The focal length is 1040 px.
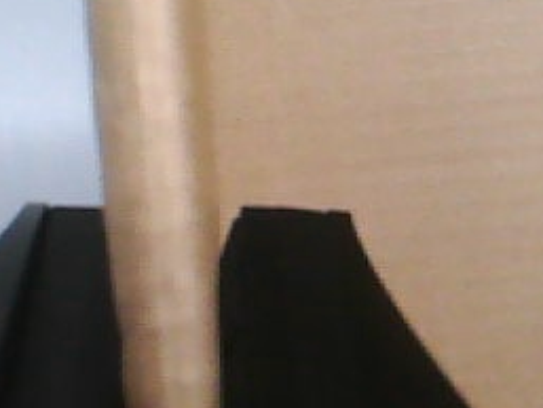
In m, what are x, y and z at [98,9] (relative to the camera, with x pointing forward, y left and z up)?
(0.084, 0.014, 0.016)

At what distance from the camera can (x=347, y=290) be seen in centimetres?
10.0

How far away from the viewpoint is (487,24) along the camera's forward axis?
1.005 feet

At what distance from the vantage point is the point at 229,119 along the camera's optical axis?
0.984 ft

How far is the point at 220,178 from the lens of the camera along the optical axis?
0.972 ft

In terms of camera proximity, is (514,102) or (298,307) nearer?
(298,307)

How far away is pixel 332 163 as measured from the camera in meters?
0.30

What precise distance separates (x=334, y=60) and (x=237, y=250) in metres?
0.20

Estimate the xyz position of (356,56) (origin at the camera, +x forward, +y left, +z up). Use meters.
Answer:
(0.300, -0.024, 0.042)

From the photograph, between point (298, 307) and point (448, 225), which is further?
point (448, 225)

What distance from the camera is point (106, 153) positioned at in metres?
0.09

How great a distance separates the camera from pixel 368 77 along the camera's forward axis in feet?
0.99

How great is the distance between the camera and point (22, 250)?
10.4 centimetres

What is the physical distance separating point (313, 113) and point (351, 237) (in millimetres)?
196

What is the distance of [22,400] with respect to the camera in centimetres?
8.6

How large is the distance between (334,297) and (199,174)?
1.8cm

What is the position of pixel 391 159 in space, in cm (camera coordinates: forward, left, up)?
(30.5, -3.4, 1.3)

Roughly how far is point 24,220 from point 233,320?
0.098 ft

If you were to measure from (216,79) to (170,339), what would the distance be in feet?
0.71

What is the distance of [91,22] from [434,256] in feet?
0.77
